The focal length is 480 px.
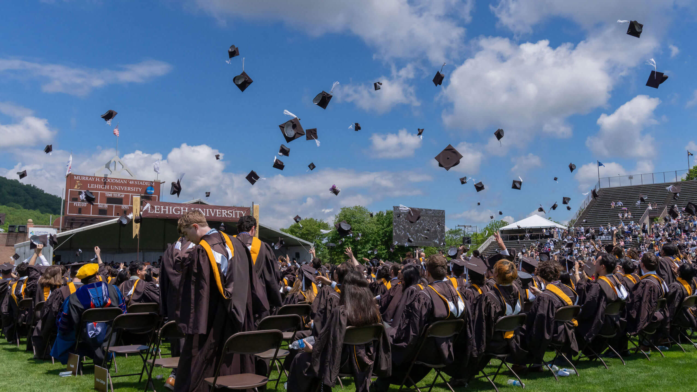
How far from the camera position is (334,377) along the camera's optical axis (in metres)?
3.80

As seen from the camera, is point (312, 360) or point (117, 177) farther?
point (117, 177)

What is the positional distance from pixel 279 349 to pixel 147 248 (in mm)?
29888

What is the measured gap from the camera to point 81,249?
100 ft

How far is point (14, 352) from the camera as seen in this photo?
25.5ft

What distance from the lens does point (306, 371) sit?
3.88 metres

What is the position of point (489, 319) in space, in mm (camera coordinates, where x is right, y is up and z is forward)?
(1513, -1328, 5168)

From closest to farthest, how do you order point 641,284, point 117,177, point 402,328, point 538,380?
point 402,328
point 538,380
point 641,284
point 117,177

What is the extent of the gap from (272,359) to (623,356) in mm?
5322

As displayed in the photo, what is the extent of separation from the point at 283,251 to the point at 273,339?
30.6m

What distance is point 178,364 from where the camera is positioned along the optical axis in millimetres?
3969

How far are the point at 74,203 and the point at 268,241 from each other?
65.1 ft

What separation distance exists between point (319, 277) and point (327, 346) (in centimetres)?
348

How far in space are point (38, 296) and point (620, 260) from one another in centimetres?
950

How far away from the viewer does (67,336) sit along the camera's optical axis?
20.4 ft

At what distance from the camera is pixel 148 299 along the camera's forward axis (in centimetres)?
745

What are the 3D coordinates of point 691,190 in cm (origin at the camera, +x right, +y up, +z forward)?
(2558, 40, 3584)

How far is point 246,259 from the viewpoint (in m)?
4.13

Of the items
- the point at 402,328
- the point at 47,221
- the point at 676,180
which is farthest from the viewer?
the point at 47,221

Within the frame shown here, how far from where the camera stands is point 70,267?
744 cm

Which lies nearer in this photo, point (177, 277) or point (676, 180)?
point (177, 277)

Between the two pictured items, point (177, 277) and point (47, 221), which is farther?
point (47, 221)

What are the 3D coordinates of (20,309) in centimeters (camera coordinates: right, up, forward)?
(-563, -195, 825)
